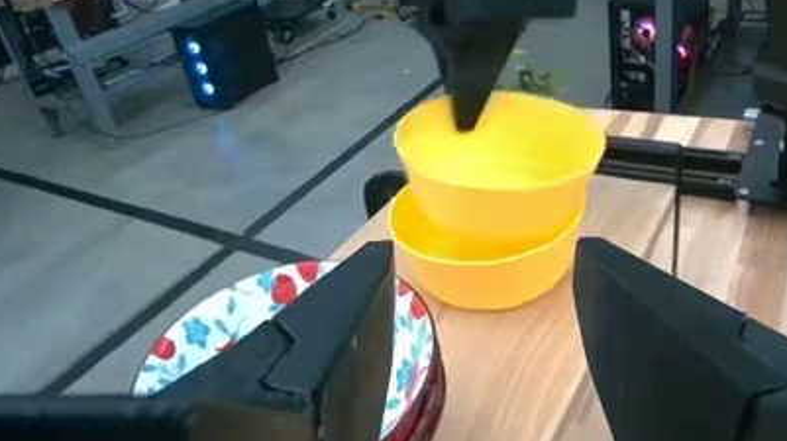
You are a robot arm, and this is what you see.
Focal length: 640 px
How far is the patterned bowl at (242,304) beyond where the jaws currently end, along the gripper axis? 0.154 metres
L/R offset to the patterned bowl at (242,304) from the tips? left: 0.098 metres
